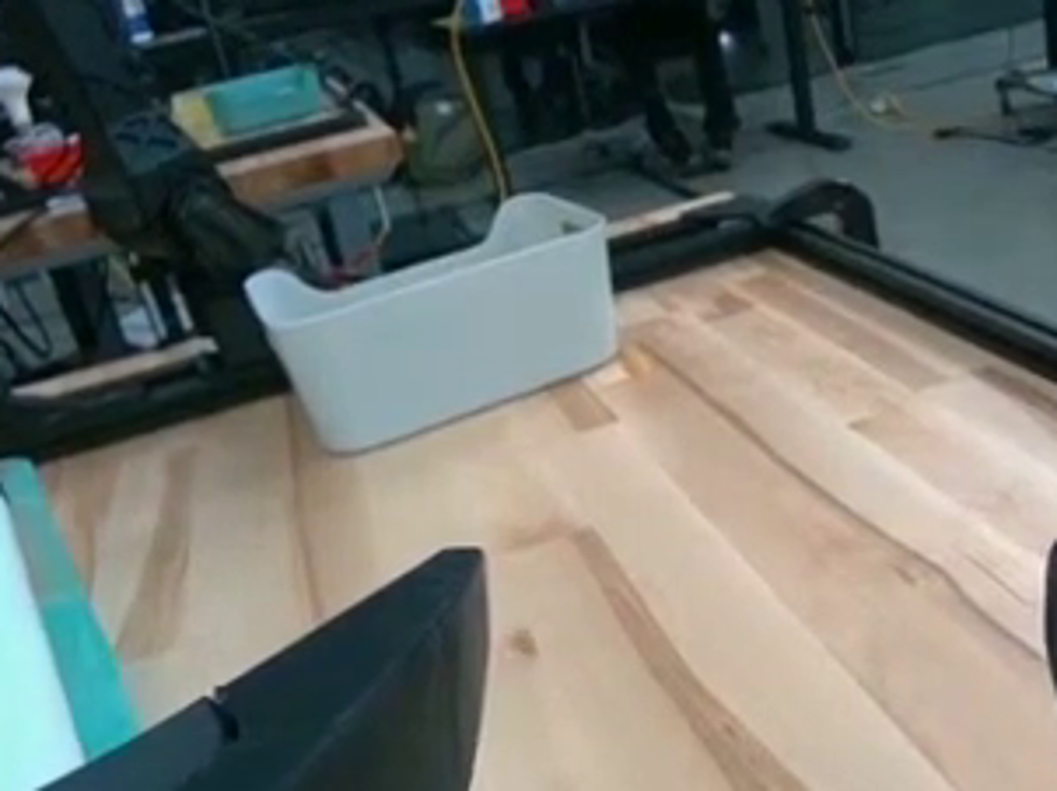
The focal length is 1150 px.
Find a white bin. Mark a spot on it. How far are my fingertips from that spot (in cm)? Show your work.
Where the fingertips would meet: at (791, 607), depth ≈ 10.9 cm
White bin: at (467, 330), depth ≈ 61.2 cm
Forward = object depth − fingertip depth = 61.2 − 10.9 = 50.3 cm
Right of the fingertips ≈ -12.5 cm
Down from the fingertips ≈ -6.2 cm
Total distance = √(forward² + right² + down²) = √(50.3² + (-12.5)² + (-6.2)²) = 52.2 cm
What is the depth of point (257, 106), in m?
2.055
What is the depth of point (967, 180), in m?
3.927
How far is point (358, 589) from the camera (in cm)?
48.6
